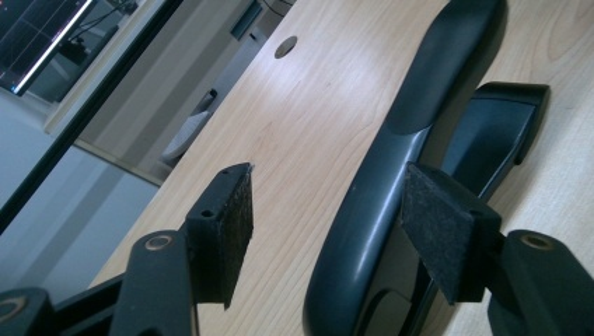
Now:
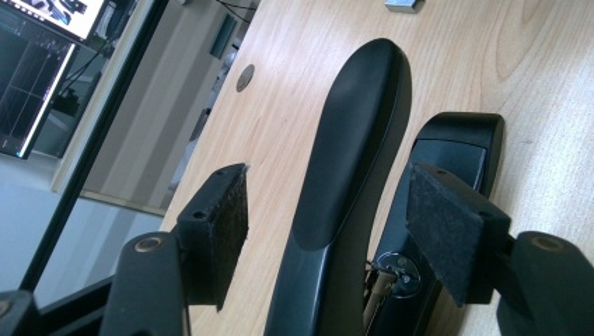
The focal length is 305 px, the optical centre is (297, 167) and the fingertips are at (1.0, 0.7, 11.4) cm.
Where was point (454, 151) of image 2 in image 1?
[505, 108]
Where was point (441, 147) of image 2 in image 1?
[493, 104]
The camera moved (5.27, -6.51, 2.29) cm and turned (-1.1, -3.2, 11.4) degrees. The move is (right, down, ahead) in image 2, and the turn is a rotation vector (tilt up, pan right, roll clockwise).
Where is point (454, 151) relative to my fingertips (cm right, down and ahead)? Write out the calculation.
In image 1: (505, 108)
Lens distortion: small
With the camera's turn undone = (505, 108) rotated by (1.1, 3.2, -11.4) degrees = (515, 56)
Parallax in y = 56 - 151 = -95 px
Pixels from centre = 56 - 167 = -111 px
Depth = (focal length × move down - pixels from centre × move ahead) / parallax = (305 × (-6.51) - (-111) × 2.29) / (-95) = (-1985.55 - (-254.19)) / (-95) = -1731.36 / (-95) = 18.2 cm
Right of the camera = (x - centre x) × depth / focal length = (454 - 297) × 18.2 / 305 = 9.4 cm
Down from the camera = (y - centre y) × depth / focal length = (151 - 167) × 18.2 / 305 = -1.0 cm
Offset = (right, down, depth) - fingertips = (9.4, -1.0, 18.2) - (1.0, 0.7, 11.4) = (8.4, -1.7, 6.8) cm
Is that point where the fingertips would close? no
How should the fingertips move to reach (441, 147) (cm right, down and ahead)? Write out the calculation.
In image 1: (493, 104)
Lens distortion: small
With the camera's turn undone = (493, 104) rotated by (1.1, 3.2, -11.4) degrees = (501, 54)
Parallax in y = 54 - 147 = -93 px
Pixels from centre = 54 - 167 = -113 px
Depth = (focal length × move down - pixels from centre × move ahead) / parallax = (305 × (-6.51) - (-113) × 2.29) / (-93) = (-1985.55 - (-258.77)) / (-93) = -1726.78 / (-93) = 18.6 cm
Right of the camera = (x - centre x) × depth / focal length = (441 - 297) × 18.6 / 305 = 8.8 cm
Down from the camera = (y - centre y) × depth / focal length = (147 - 167) × 18.6 / 305 = -1.2 cm
Offset = (right, down, depth) - fingertips = (8.8, -1.2, 18.6) - (1.0, 0.7, 11.4) = (7.8, -1.9, 7.2) cm
Is that point where the fingertips would close? no
